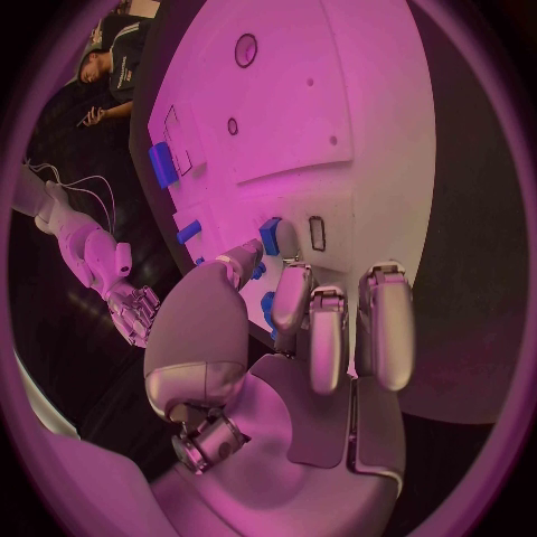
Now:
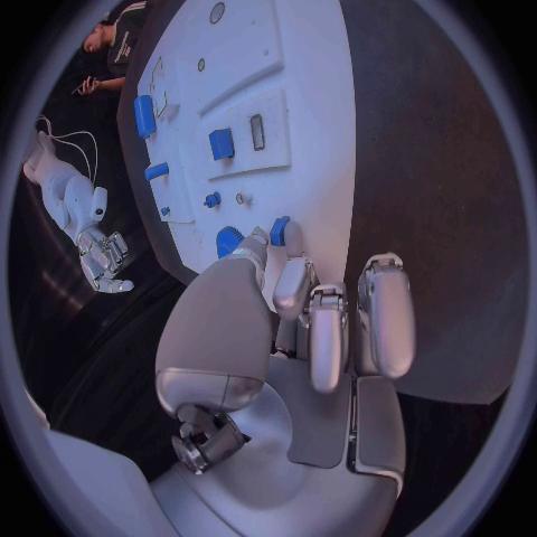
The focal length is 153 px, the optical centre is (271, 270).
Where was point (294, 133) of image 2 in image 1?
[358, 241]
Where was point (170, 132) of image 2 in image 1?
[198, 188]
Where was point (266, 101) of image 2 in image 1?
[330, 203]
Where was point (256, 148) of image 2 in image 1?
[315, 248]
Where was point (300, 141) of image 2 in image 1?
[363, 250]
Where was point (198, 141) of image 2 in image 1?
[238, 213]
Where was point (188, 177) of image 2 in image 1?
[225, 239]
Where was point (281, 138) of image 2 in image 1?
[345, 247]
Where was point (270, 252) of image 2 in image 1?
hidden
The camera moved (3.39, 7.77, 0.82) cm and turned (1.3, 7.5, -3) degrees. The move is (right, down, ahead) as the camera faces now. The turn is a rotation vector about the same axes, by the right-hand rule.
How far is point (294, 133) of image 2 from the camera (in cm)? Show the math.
Match in image 1: (358, 241)
Lens distortion: too large to triangulate
Depth by eye: about 10.6 cm
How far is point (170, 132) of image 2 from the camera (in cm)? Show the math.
Match in image 1: (198, 188)
Lens distortion: too large to triangulate
Depth by eye: about 17.0 cm
